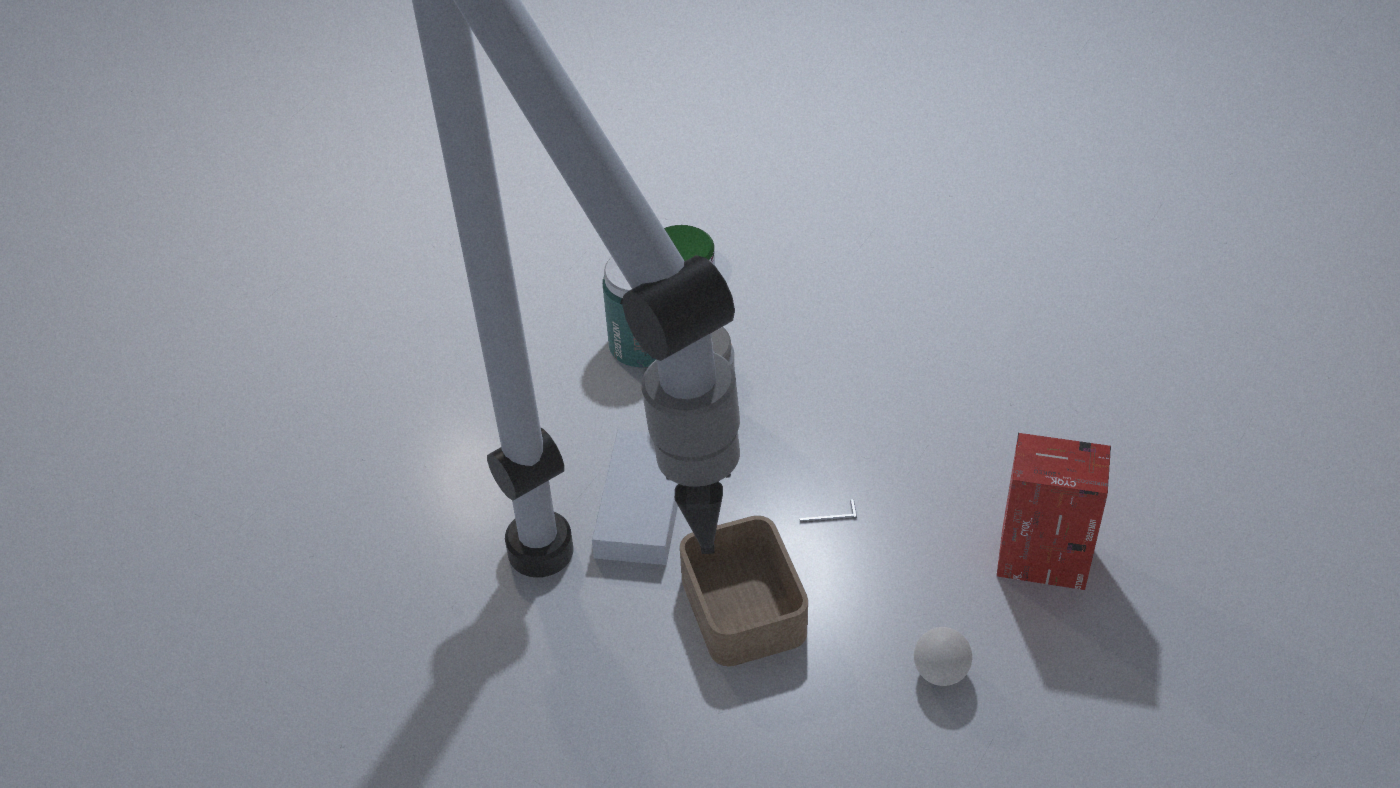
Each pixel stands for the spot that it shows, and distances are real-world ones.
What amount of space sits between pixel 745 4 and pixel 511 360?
3.597 ft

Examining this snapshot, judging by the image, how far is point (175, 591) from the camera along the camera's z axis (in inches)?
67.45

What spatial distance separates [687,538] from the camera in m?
1.669

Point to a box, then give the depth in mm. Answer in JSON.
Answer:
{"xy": [1053, 510], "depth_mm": 1596}

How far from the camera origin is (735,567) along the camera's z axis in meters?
1.707

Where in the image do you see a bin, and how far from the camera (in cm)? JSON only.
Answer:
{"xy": [745, 592], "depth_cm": 168.5}

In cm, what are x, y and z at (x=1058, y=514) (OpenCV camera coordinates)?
(35.1, 11.8, 159.9)

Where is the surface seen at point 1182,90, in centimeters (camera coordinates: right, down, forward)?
(66.2, -41.7, 224.0)

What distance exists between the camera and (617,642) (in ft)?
5.418

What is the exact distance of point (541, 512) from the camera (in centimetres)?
165.4

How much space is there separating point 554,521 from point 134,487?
49.5 centimetres

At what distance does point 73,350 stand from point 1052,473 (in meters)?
1.168

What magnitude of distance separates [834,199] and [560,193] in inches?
14.07

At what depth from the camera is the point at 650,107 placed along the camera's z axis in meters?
2.252

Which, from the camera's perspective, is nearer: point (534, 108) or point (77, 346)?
point (534, 108)

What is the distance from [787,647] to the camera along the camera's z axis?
1.634 meters

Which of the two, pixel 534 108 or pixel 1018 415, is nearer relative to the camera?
pixel 534 108

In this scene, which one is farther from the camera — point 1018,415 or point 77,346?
point 77,346

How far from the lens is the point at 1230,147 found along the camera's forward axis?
215.3 cm
